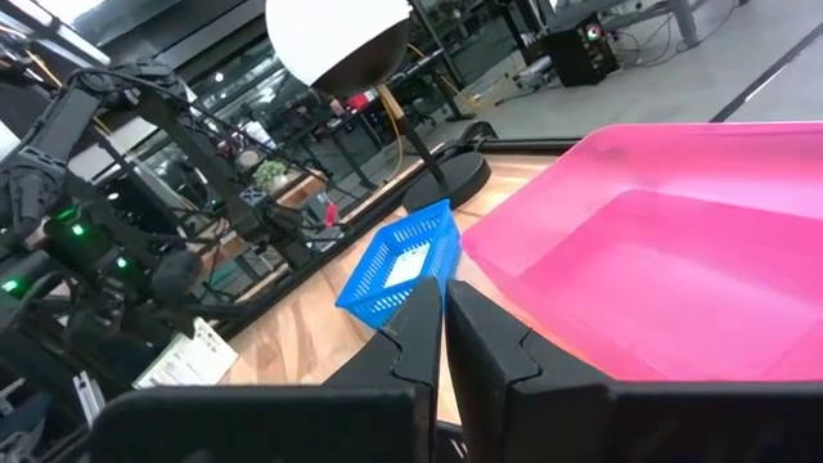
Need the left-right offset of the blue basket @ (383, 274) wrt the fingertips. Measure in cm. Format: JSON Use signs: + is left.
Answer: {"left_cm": 4.3}
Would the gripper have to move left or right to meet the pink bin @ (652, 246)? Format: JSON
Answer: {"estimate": "right"}
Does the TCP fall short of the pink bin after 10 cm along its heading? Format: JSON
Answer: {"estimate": true}
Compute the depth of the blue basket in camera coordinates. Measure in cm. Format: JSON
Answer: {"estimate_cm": 51.6}
